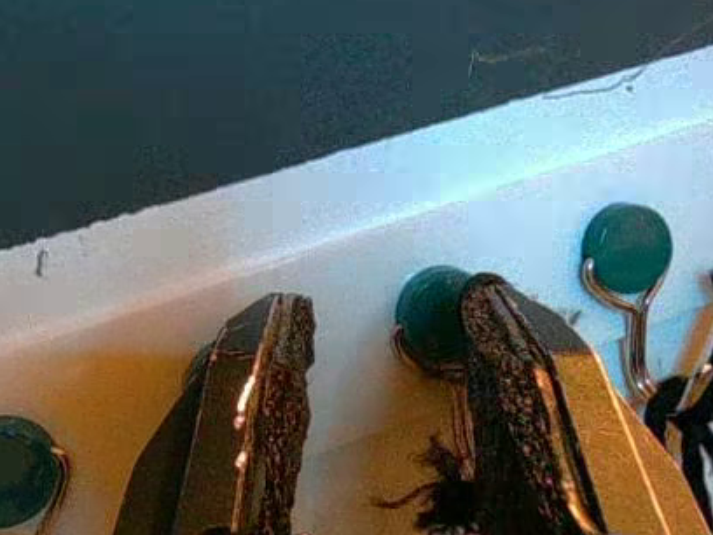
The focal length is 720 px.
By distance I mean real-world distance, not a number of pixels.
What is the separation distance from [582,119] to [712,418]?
0.065 m

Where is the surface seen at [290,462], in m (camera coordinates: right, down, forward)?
(-0.008, 0.024, 0.089)

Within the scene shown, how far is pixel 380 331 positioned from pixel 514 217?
3.4 cm

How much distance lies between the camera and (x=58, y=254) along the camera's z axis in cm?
11.5

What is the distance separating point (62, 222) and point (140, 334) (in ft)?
0.075

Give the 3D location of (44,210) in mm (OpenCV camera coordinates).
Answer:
(-51, -9, 114)

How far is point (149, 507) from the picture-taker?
0.072 metres

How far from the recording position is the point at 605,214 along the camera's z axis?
14.1 centimetres

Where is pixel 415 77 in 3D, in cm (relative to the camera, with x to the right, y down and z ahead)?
(1.1, -3.5, 13.0)

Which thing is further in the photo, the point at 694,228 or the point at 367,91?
the point at 694,228

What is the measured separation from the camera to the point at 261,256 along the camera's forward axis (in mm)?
125

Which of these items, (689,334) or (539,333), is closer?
(539,333)

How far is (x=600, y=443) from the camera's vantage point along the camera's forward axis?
7.6cm

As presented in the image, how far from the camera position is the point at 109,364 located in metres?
0.119

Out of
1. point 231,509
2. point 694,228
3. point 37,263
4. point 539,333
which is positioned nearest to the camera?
point 231,509

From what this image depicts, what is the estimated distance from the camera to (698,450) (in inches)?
6.02

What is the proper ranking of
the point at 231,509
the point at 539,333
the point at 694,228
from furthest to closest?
the point at 694,228 → the point at 539,333 → the point at 231,509

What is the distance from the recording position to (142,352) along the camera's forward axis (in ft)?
0.394

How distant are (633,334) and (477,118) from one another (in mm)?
55

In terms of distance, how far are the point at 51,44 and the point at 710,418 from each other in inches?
5.61

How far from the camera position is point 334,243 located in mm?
128

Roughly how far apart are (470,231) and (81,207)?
0.230ft

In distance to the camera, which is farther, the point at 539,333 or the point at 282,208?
the point at 282,208
